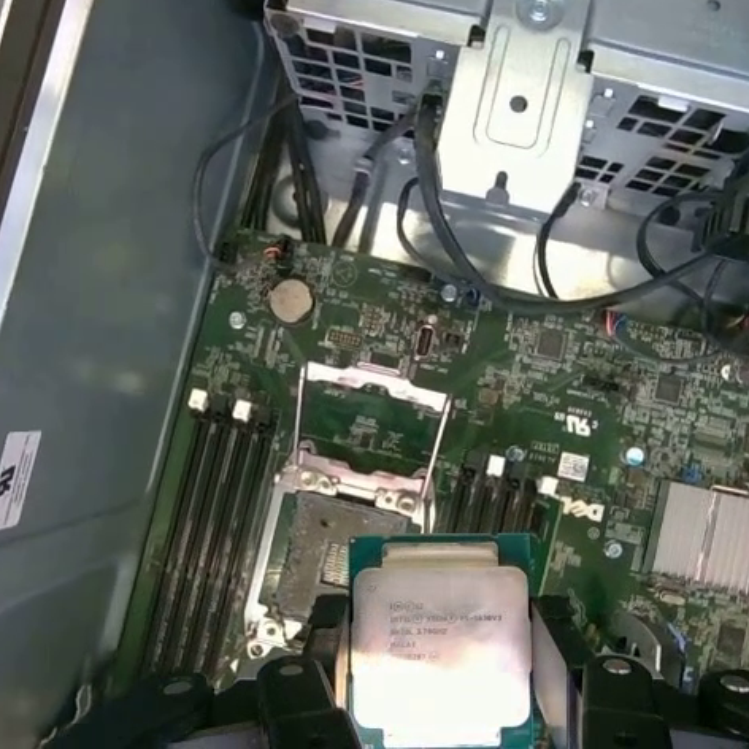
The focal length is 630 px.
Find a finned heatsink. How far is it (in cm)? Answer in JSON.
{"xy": [706, 535], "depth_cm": 27.9}
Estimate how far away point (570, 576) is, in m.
0.288
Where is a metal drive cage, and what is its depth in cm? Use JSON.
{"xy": [537, 81], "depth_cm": 21.9}
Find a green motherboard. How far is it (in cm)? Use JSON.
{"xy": [600, 384], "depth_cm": 29.1}
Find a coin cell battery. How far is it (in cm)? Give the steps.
Position in the image: (286, 299)
Edges: (276, 315), (306, 285)
Size in the image = √((306 − 276)² + (315 − 285)²) = 42 px
True size ≈ 2.0 cm
Depth = focal length × true size ÷ size in the image = 630 × 2.0 ÷ 42 = 30.0 cm
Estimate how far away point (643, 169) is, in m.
0.282
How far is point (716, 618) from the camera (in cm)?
28.6
